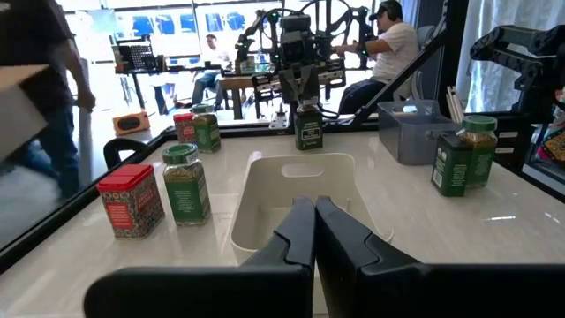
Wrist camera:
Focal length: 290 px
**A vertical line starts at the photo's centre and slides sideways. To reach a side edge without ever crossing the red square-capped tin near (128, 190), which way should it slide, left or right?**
right

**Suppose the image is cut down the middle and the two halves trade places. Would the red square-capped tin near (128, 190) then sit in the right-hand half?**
yes

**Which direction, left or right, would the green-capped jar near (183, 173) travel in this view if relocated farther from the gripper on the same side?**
left

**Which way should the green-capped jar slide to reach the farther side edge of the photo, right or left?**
right

